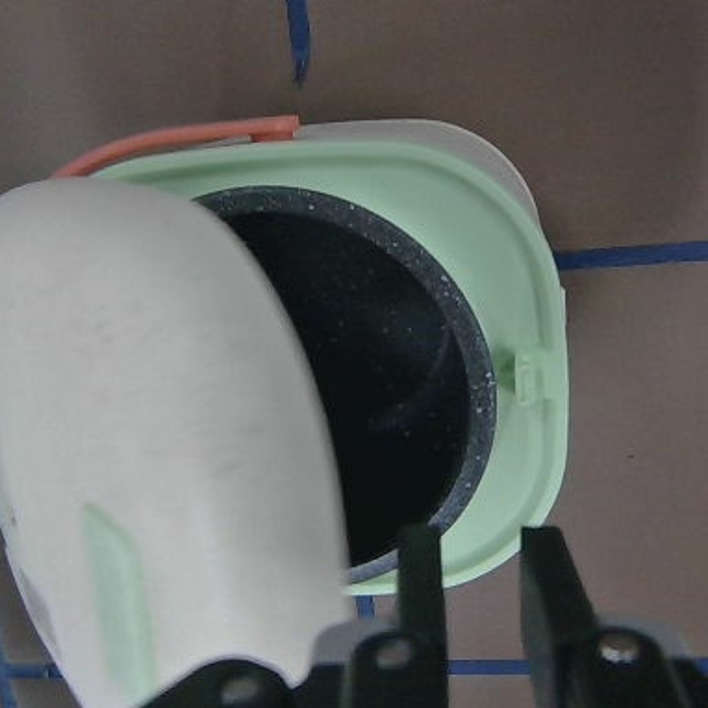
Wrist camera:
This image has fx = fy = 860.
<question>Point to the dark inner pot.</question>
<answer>377,382</answer>
